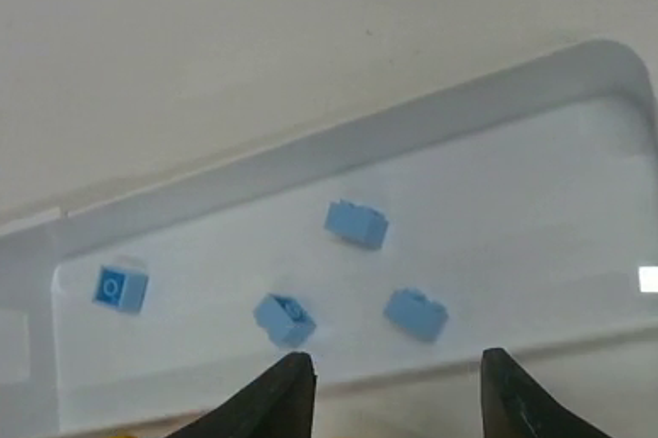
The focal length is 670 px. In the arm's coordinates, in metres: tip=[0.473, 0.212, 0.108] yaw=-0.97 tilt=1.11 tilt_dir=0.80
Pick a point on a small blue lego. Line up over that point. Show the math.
Small blue lego: at (422, 316)
Going straight down, the gripper lands at: (494, 379)
Offset right in the image ≈ -0.018 m
Offset up in the image ≈ 0.020 m
Image right, in the arm's axes = (cos(yaw), sin(yaw)) = (cos(-0.97), sin(-0.97)) = (0.565, -0.825)
Image up, in the arm's axes = (-sin(yaw), cos(yaw)) = (0.825, 0.565)
Move = offset right × image right + offset up × image up = -0.018 × (0.565, -0.825) + 0.020 × (0.825, 0.565) = (0.006, 0.026) m
Goal = tip + move = (0.473, 0.212) + (0.006, 0.026) = (0.479, 0.238) m
Distance to move = √(0.006² + 0.026²) = 0.027 m
Lined up already (within 0.02 m)? 0.027 ≥ 0.02, so no
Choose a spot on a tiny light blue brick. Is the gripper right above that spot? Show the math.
Tiny light blue brick: at (357, 223)
Going straight down, the gripper lands at: (494, 379)
Offset right in the image ≈ -0.041 m
Offset up in the image ≈ 0.052 m
Image right, in the arm's axes = (cos(yaw), sin(yaw)) = (cos(-0.97), sin(-0.97)) = (0.565, -0.825)
Image up, in the arm's axes = (-sin(yaw), cos(yaw)) = (0.825, 0.565)
Move = offset right × image right + offset up × image up = -0.041 × (0.565, -0.825) + 0.052 × (0.825, 0.565) = (0.020, 0.063) m
Goal = tip + move = (0.473, 0.212) + (0.020, 0.063) = (0.493, 0.275) m
Distance to move = √(0.020² + 0.063²) = 0.066 m
Lined up (within 0.02 m)? 0.066 ≥ 0.02, so no
